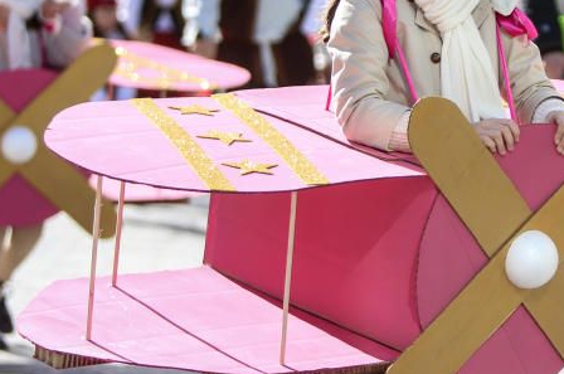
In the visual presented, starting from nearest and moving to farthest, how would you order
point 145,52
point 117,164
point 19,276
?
point 117,164 → point 145,52 → point 19,276

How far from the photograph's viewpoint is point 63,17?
52.9ft

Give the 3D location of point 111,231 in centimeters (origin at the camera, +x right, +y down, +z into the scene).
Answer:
(-60, 15, 1535)

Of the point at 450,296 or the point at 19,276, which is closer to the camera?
the point at 450,296

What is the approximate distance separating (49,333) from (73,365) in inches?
11.1

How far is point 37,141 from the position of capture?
15.0 meters

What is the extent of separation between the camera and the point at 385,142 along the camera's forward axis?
892cm

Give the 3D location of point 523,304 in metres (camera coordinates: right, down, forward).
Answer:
(0.49, 0.24, 8.82)

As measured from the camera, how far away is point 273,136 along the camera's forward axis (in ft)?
29.6

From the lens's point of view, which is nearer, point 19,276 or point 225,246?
point 225,246

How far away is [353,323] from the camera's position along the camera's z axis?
29.9 feet

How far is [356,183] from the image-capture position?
8.99 m

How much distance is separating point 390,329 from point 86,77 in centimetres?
581

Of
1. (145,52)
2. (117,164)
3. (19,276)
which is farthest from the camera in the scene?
(19,276)

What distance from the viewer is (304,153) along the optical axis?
28.8ft

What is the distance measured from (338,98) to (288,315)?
470mm

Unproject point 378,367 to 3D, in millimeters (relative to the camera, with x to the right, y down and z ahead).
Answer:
(193, 362, 8799)

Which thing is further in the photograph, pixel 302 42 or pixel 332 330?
pixel 302 42

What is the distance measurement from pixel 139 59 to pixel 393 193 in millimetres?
6059

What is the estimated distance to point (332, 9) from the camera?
9648 mm

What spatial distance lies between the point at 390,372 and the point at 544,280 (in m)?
0.37

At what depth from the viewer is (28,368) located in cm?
1563

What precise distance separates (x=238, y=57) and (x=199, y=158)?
43.3ft
